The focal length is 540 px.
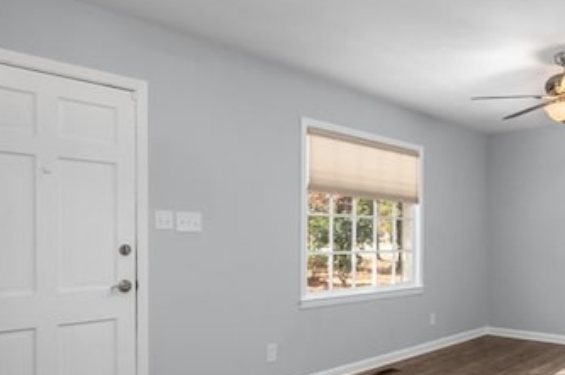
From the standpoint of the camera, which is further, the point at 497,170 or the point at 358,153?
the point at 497,170

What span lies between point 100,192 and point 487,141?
4851mm

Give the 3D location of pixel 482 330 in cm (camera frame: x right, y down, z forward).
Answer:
(246, 176, 633)

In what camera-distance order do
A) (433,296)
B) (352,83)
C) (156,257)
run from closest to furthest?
(156,257)
(352,83)
(433,296)

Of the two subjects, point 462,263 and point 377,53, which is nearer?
point 377,53

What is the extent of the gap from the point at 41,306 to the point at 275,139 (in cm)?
195

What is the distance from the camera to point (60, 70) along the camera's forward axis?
3.30 meters

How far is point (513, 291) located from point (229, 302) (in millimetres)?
3915

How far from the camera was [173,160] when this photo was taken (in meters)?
3.71

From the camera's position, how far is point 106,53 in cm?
348

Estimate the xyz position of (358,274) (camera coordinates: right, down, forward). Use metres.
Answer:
(0.74, 0.82, 5.08)

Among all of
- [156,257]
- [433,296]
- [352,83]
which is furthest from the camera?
[433,296]

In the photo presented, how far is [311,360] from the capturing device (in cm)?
443

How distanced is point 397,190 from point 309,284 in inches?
55.1

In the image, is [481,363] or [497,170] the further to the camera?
[497,170]

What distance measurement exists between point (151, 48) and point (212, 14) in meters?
0.49

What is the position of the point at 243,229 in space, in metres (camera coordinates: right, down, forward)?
(-0.26, 0.31, 4.05)

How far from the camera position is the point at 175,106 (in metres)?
3.74

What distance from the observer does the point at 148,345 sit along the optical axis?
11.6 feet

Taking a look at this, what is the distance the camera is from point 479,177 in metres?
6.43

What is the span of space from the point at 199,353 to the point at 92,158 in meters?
1.44

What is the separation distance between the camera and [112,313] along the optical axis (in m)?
3.42

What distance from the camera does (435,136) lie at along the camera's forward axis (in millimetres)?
5804
